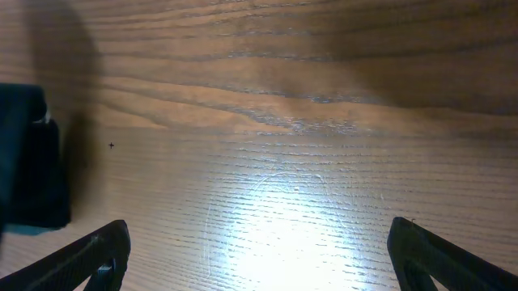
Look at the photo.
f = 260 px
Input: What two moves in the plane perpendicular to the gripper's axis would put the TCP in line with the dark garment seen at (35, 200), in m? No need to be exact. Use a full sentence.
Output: To line the gripper up with the dark garment seen at (35, 200) in its own frame, it should move 0.19 m to the left and 0.06 m down.
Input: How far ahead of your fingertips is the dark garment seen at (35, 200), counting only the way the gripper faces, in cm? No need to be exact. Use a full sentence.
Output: Along the tool axis, the dark garment seen at (35, 200) sits beyond the tool tip by 11 cm.
